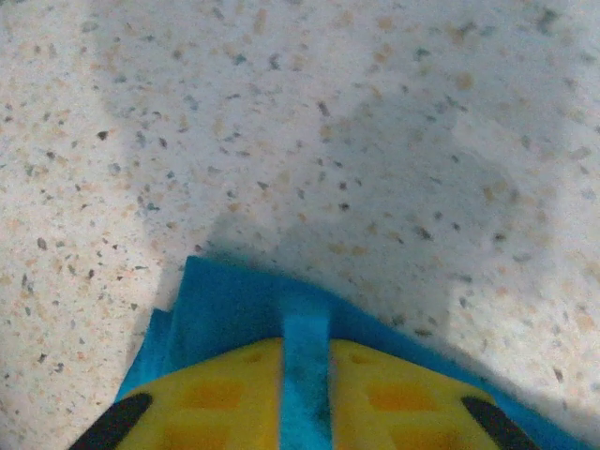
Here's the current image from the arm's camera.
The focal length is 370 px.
Looking through the wrist camera, the vertical separation between the gripper's forward line and the blue cloth at column 228, row 308 is 11 mm up.
The sideways correction needed to align the end effector with the blue cloth at column 228, row 308 is 20 mm to the left.
The approach-axis offset between the TCP and the blue cloth at column 228, row 308 is 5 mm.
